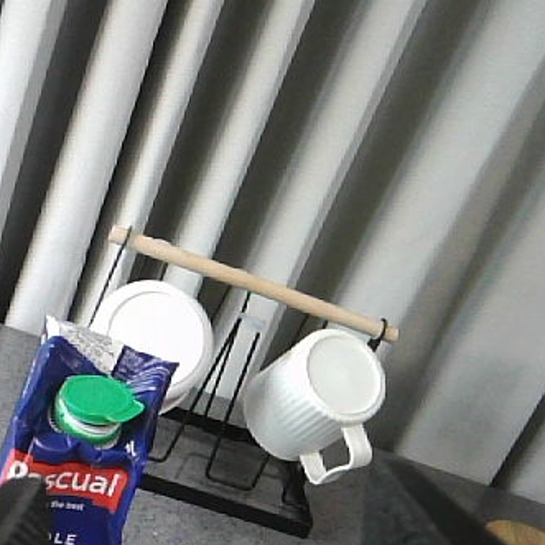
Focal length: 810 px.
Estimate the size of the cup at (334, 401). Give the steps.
Real span ~ 11.7 cm
Opposite edges: (269, 452), (381, 365)
Apparent span = sqrt((381 - 269)**2 + (452 - 365)**2) = 142 px
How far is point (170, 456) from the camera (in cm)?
69.1
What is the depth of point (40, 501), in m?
0.106
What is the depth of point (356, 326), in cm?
64.8
